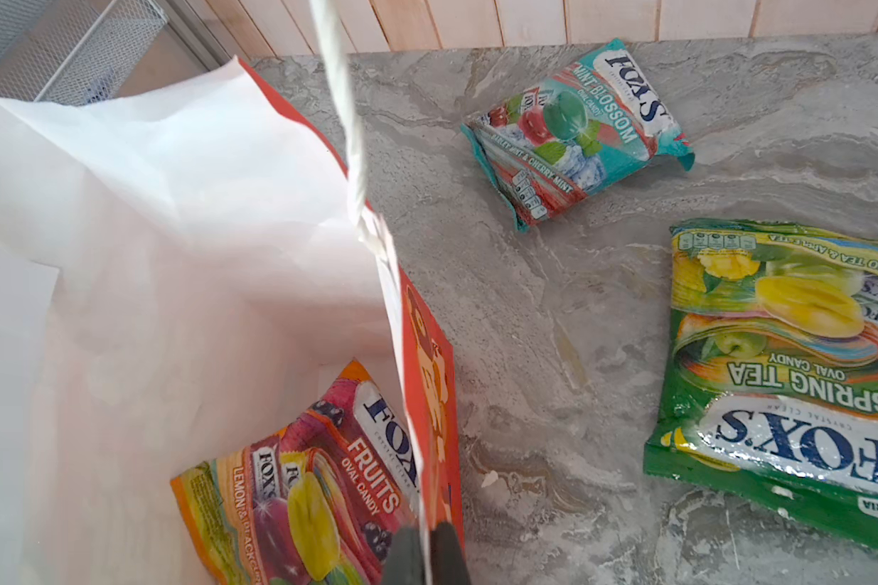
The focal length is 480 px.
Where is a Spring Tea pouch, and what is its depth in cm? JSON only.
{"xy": [803, 421], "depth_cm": 23.9}
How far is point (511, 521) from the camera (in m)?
0.301
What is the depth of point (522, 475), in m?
0.310
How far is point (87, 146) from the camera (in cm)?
17.0
